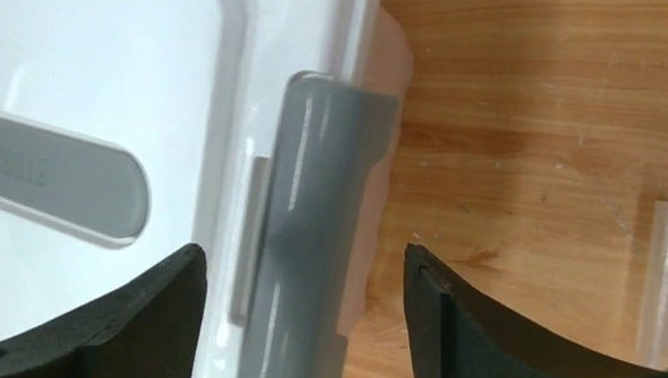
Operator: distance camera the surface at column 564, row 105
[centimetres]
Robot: Approximately 27.0 centimetres.
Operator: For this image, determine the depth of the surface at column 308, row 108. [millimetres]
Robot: Approximately 152 millimetres.
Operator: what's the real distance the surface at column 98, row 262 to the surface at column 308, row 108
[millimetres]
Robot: Approximately 100 millimetres.
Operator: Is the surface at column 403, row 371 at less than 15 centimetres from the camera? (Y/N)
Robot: N.
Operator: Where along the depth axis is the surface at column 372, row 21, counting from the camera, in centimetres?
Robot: Approximately 15.6 centimetres.
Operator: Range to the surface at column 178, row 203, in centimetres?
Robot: Approximately 17.7 centimetres.
